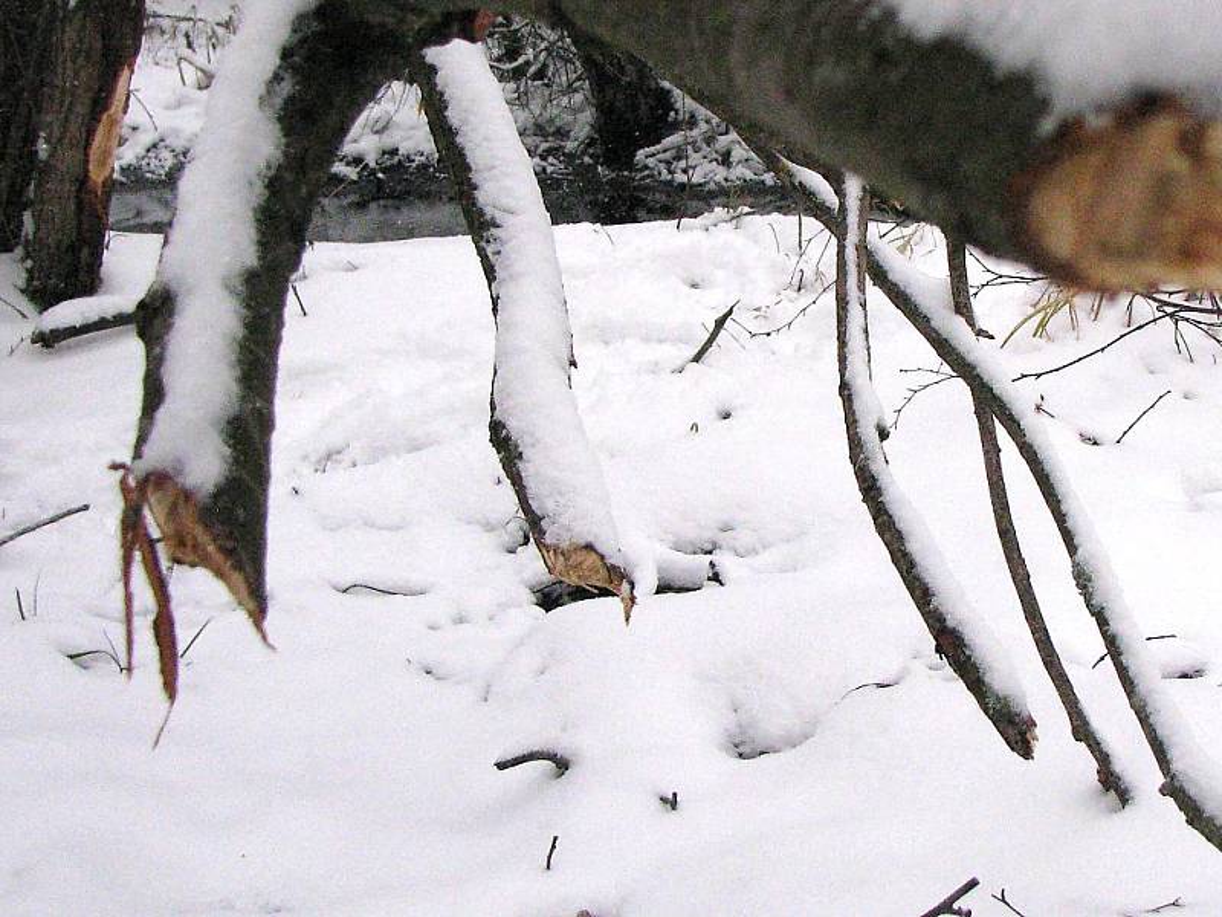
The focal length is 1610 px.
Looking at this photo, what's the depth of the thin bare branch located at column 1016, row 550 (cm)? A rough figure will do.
191 cm.
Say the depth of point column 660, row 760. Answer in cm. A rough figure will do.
228 cm.
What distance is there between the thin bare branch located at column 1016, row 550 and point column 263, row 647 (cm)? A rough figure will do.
139 cm.
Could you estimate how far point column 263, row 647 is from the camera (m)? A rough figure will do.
2.76 m.
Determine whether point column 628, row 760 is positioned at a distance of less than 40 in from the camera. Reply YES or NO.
NO.
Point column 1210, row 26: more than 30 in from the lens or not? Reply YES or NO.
YES.
